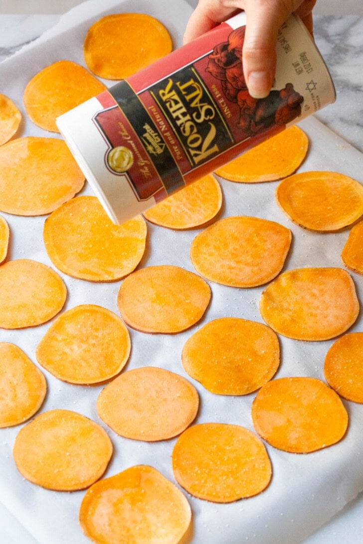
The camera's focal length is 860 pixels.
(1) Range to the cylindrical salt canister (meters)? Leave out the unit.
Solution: 0.499
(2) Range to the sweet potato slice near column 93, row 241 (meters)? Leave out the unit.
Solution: 0.626
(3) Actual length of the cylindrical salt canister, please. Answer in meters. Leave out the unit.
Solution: 0.154
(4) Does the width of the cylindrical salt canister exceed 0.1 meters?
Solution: nope
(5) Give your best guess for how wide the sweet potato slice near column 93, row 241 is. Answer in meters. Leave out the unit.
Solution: 0.074
